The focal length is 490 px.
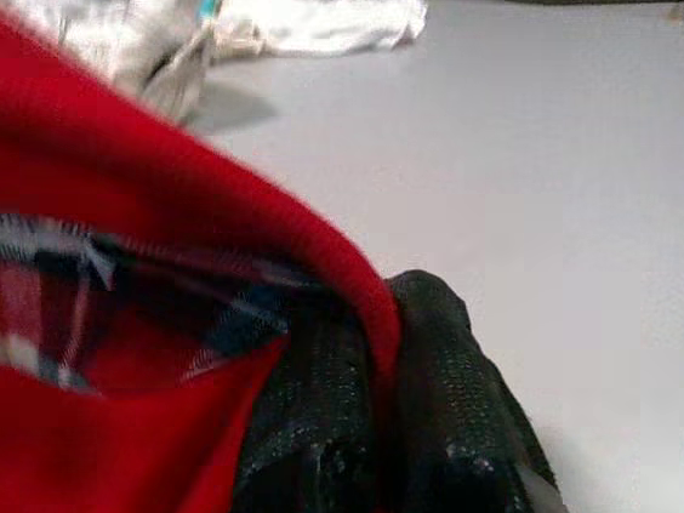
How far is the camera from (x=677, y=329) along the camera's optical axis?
0.210 m

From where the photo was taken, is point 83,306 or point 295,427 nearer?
point 295,427

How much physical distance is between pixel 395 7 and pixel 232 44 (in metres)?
0.217

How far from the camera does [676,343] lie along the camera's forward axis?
20.5 centimetres

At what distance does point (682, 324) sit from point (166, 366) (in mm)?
210

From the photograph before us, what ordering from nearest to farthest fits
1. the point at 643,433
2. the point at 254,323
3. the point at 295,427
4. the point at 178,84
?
the point at 295,427 < the point at 254,323 < the point at 643,433 < the point at 178,84

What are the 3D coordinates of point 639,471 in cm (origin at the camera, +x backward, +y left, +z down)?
(-16.3, -9.7, 7.0)

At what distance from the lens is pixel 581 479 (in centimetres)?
16.2

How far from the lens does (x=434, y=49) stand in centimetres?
53.6

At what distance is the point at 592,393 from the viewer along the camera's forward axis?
0.187m

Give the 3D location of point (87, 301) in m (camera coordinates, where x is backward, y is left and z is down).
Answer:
(-0.114, 0.060, 0.011)

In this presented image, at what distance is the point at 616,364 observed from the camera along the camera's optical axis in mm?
198

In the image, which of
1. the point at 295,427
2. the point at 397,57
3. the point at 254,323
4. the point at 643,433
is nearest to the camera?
the point at 295,427

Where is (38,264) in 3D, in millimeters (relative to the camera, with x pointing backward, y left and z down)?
(-110, 70, 2)

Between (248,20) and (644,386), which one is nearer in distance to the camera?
(644,386)

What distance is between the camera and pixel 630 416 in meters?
0.179

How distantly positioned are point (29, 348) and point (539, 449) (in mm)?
131

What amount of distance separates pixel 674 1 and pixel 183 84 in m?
1.159

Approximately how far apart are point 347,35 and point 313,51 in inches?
1.70

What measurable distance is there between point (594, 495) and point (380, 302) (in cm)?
13.3

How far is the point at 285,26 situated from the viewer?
0.550 meters

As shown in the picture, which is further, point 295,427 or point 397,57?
point 397,57

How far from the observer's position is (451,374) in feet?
0.210
